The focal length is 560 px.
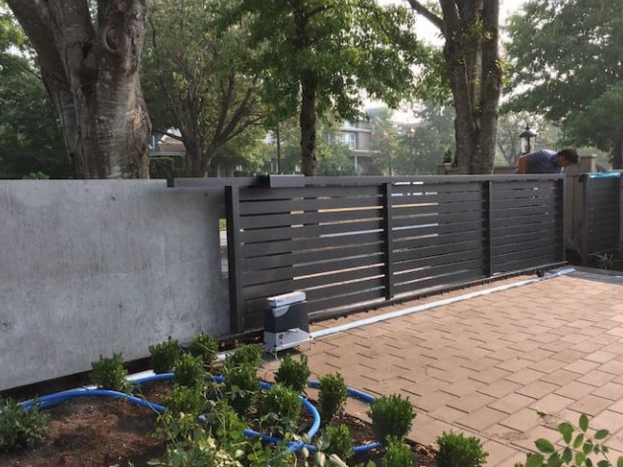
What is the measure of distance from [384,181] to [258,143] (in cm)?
2896

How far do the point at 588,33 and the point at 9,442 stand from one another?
29923 mm

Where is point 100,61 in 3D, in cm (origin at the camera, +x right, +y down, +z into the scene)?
(-189, -154, 514)

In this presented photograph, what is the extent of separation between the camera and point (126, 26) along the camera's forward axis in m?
5.06

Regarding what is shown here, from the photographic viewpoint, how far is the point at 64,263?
3715 mm

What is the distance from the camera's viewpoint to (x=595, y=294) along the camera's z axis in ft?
22.2

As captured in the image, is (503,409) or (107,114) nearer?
(503,409)

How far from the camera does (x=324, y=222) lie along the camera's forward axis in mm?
5310

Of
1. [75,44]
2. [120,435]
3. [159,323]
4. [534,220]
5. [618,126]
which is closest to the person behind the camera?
[120,435]

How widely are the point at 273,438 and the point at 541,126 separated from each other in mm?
54684

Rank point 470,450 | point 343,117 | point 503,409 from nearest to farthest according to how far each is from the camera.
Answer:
point 470,450, point 503,409, point 343,117

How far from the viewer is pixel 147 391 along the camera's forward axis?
3.57 meters

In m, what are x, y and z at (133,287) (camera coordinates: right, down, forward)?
(-1.28, 0.39, 4.08)

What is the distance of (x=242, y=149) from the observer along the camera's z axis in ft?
112

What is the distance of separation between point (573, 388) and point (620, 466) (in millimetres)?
2252

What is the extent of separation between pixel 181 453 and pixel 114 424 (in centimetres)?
145

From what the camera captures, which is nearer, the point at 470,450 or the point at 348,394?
the point at 470,450

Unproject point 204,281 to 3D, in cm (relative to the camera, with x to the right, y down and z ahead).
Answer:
(-86, 38, 452)

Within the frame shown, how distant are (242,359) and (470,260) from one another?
14.2ft

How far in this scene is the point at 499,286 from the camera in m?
7.27

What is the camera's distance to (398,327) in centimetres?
537

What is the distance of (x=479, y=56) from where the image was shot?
1004 cm

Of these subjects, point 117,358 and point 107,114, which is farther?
point 107,114
